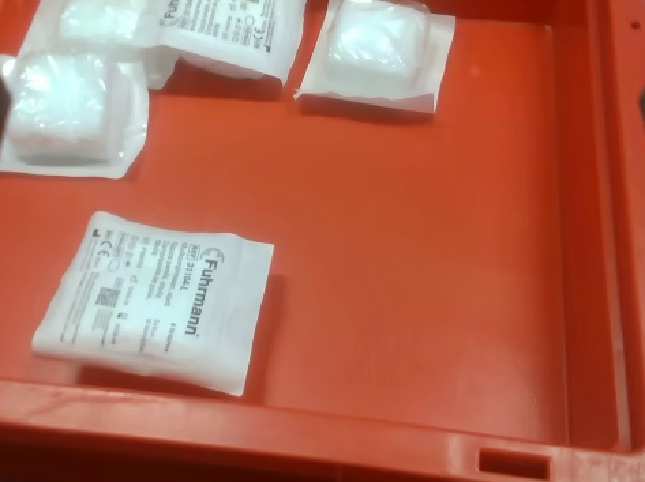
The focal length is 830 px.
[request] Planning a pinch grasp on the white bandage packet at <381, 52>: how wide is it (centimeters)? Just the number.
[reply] 7.0
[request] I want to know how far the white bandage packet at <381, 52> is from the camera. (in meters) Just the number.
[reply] 0.420
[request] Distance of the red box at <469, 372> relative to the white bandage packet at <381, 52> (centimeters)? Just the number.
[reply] 16.6
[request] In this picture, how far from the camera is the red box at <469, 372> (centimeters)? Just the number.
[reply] 35.6
